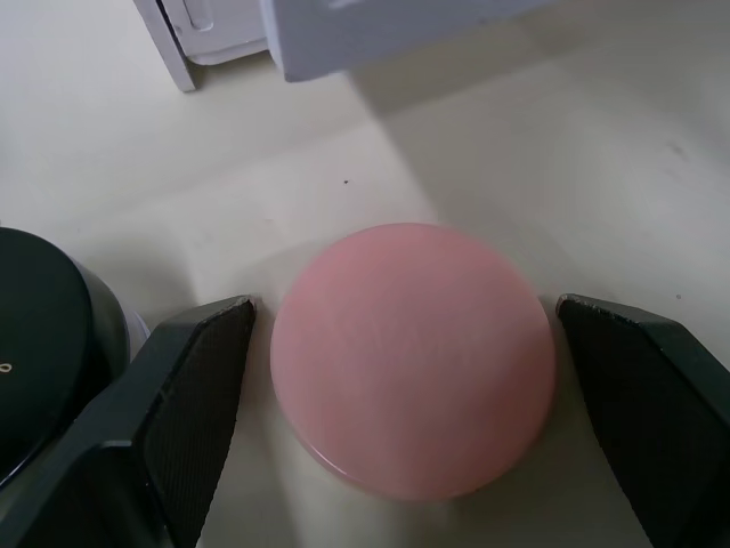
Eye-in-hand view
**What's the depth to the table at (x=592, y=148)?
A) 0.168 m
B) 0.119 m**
B

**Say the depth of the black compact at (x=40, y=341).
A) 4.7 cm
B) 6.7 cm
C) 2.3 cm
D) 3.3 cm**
B

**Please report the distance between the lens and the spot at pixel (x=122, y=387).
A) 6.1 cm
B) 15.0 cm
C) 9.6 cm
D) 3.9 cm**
A

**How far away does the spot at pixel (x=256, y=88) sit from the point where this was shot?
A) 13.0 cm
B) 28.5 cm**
A

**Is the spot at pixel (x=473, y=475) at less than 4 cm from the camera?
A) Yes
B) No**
B

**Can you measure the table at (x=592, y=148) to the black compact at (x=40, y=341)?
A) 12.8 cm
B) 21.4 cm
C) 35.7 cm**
A

